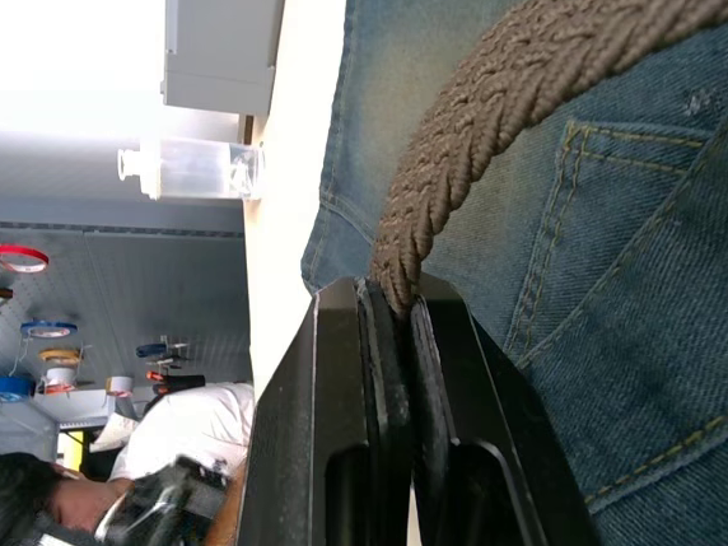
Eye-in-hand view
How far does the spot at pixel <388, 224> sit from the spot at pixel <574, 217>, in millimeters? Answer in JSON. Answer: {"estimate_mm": 90}
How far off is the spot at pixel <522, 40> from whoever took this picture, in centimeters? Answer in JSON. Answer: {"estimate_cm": 6.6}
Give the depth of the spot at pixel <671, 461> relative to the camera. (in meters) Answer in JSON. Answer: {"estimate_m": 0.113}
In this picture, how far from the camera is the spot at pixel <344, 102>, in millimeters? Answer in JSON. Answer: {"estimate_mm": 368}
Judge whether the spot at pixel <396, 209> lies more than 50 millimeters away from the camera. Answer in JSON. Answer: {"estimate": true}
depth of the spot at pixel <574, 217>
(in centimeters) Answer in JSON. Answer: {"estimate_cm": 14.6}
